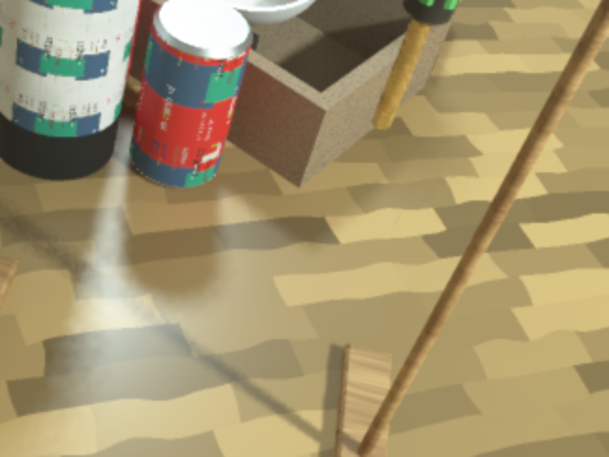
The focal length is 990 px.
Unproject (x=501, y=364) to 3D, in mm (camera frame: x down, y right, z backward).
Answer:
(91, 131, -666)

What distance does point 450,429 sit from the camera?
0.616 m

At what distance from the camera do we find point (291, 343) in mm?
631

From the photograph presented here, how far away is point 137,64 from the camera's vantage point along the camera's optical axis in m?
0.771

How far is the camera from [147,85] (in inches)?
25.88

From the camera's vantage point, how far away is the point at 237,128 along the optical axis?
744 millimetres

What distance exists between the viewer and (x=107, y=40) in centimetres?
61.2

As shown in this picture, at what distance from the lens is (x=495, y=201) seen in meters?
0.432

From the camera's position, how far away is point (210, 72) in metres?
0.631

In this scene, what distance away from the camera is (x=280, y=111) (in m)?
0.712
